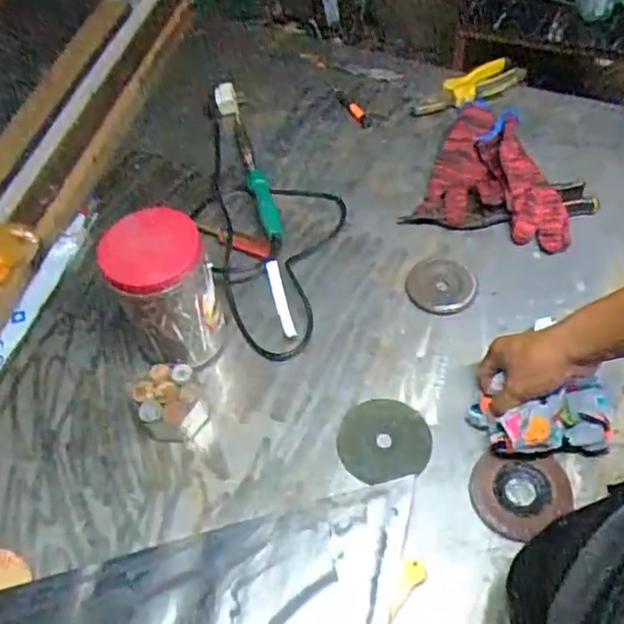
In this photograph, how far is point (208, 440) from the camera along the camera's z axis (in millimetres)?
717

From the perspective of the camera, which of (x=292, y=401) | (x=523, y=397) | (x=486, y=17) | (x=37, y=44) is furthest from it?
(x=486, y=17)

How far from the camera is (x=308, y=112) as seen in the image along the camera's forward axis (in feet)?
3.386

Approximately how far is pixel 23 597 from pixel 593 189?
80.8cm

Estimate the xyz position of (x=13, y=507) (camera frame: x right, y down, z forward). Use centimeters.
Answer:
(-30.9, 20.3, 68.9)

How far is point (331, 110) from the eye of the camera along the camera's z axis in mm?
1029

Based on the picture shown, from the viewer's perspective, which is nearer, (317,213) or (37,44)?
(317,213)

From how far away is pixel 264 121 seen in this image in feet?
3.359

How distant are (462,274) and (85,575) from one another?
1.744ft

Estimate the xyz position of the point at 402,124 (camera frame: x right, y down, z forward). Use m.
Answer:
(0.137, -0.284, 1.008)

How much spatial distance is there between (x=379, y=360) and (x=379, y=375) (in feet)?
0.064

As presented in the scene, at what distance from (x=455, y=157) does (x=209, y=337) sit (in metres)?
0.417

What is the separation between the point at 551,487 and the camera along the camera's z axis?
662 millimetres

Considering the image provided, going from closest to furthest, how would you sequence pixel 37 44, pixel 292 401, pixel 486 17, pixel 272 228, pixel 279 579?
pixel 279 579, pixel 292 401, pixel 272 228, pixel 37 44, pixel 486 17

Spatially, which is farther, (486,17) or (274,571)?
(486,17)

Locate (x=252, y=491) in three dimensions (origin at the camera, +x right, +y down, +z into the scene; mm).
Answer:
(-61, 184, 682)

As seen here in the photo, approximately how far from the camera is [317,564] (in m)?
0.571

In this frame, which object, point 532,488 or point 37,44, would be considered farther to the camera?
point 37,44

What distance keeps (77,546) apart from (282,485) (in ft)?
0.696

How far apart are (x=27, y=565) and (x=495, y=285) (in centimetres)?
60.0

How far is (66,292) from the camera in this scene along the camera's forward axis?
0.840 meters

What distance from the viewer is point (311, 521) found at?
59.2 centimetres

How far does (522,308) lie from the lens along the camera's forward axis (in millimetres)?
803
